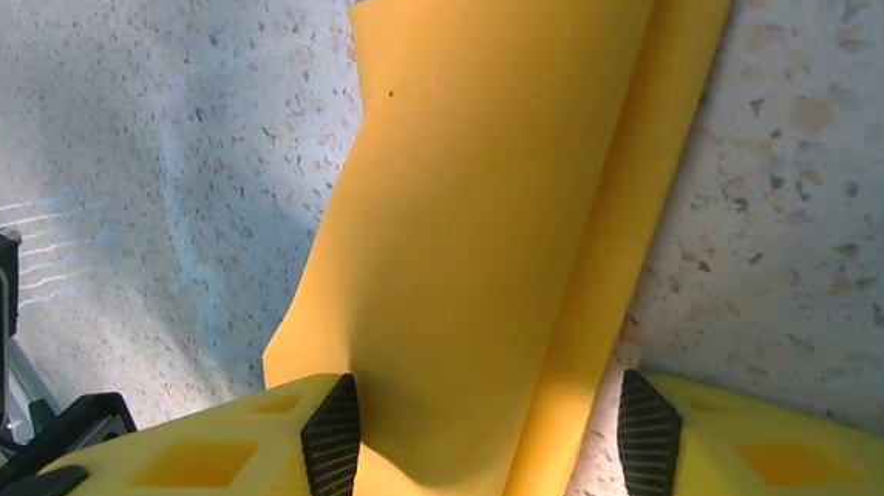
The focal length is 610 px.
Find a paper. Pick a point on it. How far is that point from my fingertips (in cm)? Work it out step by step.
Where the fingertips would meet: pixel (491, 403), depth ≈ 9.3 cm
Paper: pixel (499, 68), depth ≈ 7.0 cm
Ahead = object depth − fingertip depth = 7.0 − 9.3 = -2.3 cm
Right of the fingertips ≈ 0.1 cm
Down from the fingertips ≈ -4.7 cm
Straight-line distance = √(ahead² + right² + down²) = √((-2.3)² + 0.1² + (-4.7)²) = 5.2 cm
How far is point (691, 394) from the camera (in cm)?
8.0
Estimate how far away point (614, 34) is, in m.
0.069
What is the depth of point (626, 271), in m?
0.083
